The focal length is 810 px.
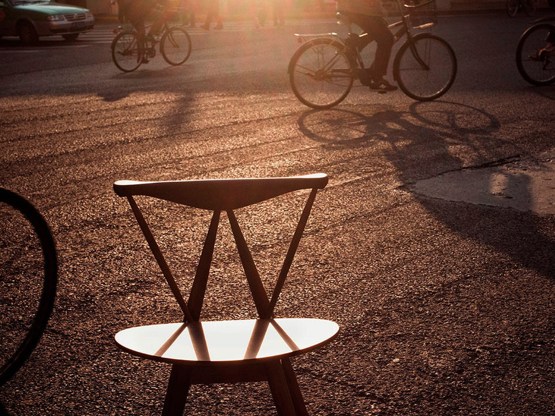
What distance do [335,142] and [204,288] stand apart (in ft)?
18.5

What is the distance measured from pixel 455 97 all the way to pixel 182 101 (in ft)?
12.1

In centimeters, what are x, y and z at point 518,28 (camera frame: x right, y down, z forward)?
(715, -535, 2389)

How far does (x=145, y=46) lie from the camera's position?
1526 centimetres

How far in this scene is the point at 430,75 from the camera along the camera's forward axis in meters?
10.00

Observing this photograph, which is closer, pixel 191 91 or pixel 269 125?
pixel 269 125

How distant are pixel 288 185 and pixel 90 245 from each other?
299cm

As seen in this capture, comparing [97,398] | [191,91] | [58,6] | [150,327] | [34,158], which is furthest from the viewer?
[58,6]

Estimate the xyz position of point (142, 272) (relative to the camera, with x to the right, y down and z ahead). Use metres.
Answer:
(-0.76, 0.36, 4.57)

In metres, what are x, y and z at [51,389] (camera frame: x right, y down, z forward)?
(-0.90, 0.72, 3.23)

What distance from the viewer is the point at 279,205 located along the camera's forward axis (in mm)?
5918

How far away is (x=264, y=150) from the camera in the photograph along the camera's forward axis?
7677mm

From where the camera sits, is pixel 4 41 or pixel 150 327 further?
pixel 4 41

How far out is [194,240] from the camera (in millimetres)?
5140

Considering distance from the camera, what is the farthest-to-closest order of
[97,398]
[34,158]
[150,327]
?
[34,158], [97,398], [150,327]

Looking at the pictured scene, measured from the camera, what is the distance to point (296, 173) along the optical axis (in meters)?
6.73

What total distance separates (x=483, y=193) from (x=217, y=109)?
493 cm

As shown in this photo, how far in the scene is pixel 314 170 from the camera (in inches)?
268

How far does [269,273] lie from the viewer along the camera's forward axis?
4530 mm

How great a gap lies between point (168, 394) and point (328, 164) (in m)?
4.94

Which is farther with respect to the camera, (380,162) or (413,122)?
(413,122)

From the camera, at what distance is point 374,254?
15.8 feet

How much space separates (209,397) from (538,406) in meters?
1.25
